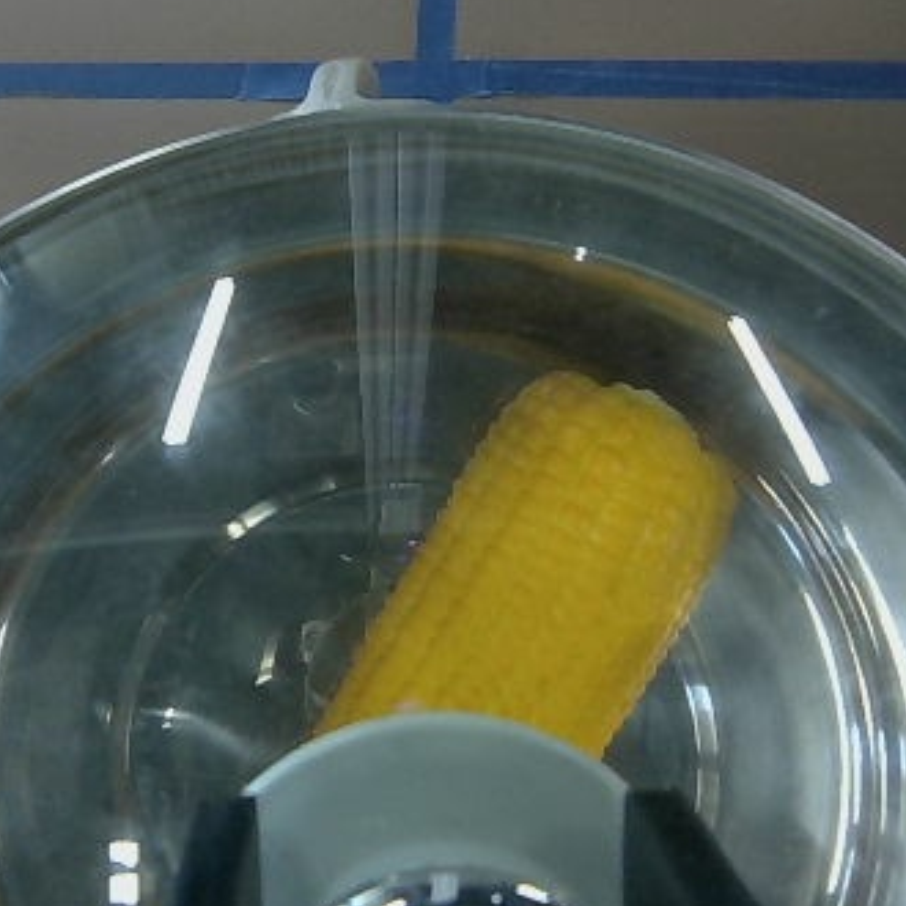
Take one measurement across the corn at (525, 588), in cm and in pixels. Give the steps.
True size ≈ 5.0 cm
Opposite edges: (429, 531), (658, 668)
Size in pixels = √((658 − 429)² + (668 − 531)²) = 267 px
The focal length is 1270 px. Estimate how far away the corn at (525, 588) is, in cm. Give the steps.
Depth = focal length × true size ÷ size in pixels = 1270 × 5.0 ÷ 267 = 23.8 cm
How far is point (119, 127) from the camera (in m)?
0.333
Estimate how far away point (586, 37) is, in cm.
33.0
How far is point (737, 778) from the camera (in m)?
0.262
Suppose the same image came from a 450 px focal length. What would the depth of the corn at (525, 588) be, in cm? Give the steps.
Depth = focal length × true size ÷ size in pixels = 450 × 5.0 ÷ 267 = 8.4 cm
